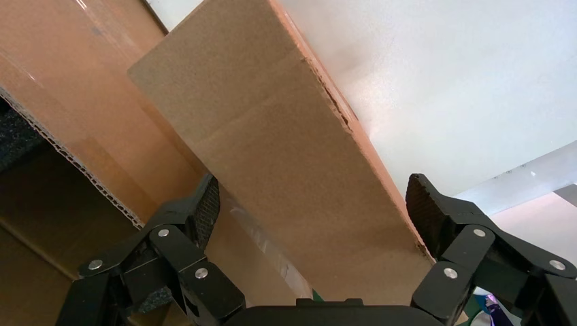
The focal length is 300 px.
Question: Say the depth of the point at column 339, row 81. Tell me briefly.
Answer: 34.4 cm.

